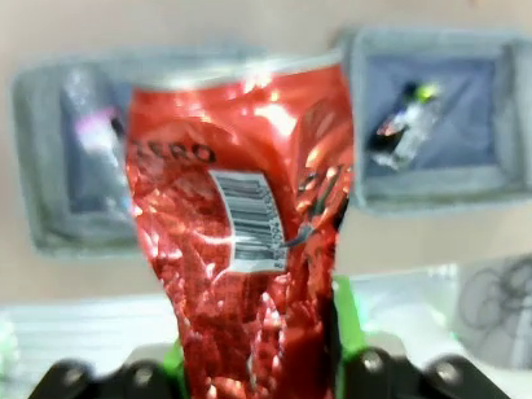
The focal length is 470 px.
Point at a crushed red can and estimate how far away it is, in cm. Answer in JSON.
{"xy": [238, 162], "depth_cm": 10.3}
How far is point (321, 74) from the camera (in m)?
0.11
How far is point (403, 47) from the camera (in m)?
0.57
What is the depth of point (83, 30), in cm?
50.4
